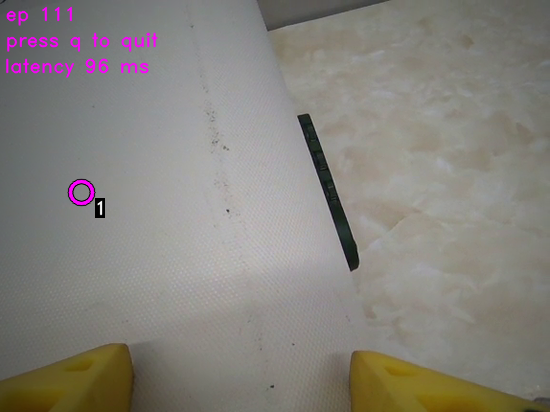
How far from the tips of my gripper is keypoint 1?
2.9 inches

